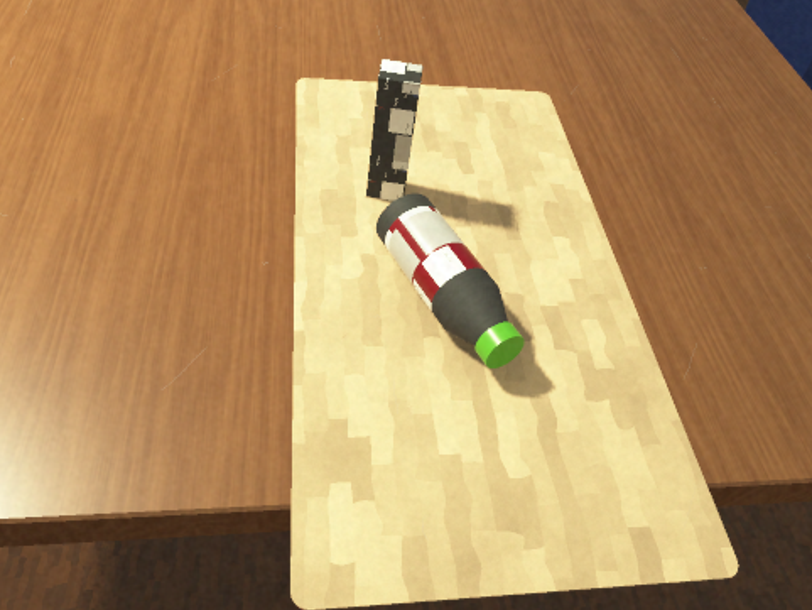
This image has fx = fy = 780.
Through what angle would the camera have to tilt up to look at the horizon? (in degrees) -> 48°.
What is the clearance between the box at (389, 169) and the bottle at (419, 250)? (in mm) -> 40 millimetres.
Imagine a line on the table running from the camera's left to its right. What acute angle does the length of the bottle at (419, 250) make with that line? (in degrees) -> 61°.
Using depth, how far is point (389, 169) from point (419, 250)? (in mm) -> 101 millimetres.
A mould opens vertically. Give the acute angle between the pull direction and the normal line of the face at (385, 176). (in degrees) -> 90°.
